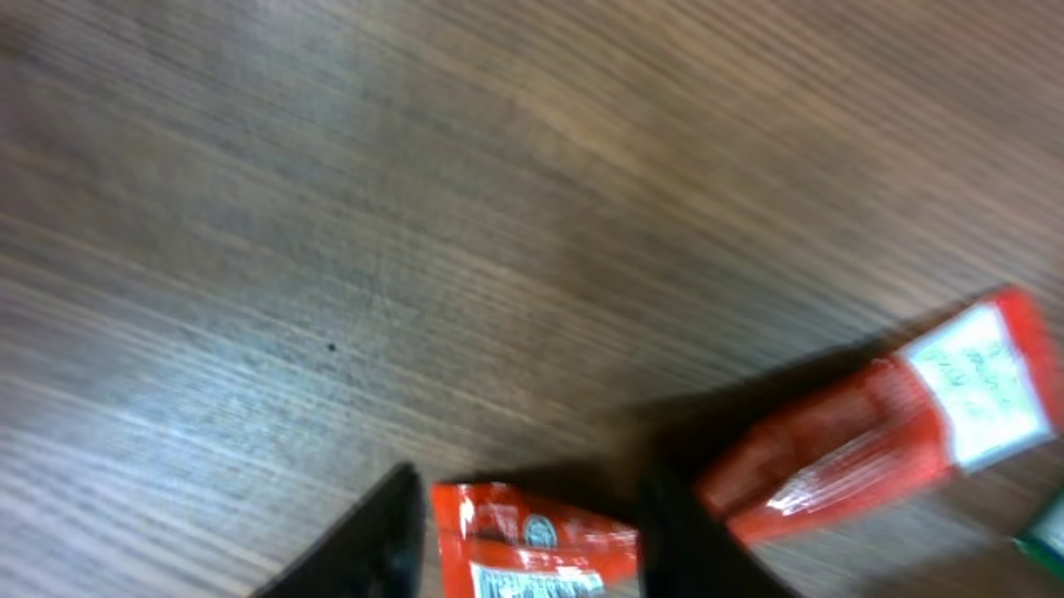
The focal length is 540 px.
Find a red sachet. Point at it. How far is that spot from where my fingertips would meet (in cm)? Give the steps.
Where the fingertips would meet: pixel (527, 491), depth ~ 9.5 cm
Red sachet: pixel (948, 406), depth ~ 11.8 cm
Ahead = object depth - fingertip depth = 11.8 - 9.5 = 2.3 cm
Right of the fingertips ~ 9.3 cm
Down from the fingertips ~ -1.0 cm
Total distance = sqrt(ahead**2 + right**2 + down**2) = sqrt(2.3**2 + 9.3**2 + (-1.0)**2) = 9.6 cm
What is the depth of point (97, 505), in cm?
13.4
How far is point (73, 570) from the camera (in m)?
0.139
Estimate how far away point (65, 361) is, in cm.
12.6
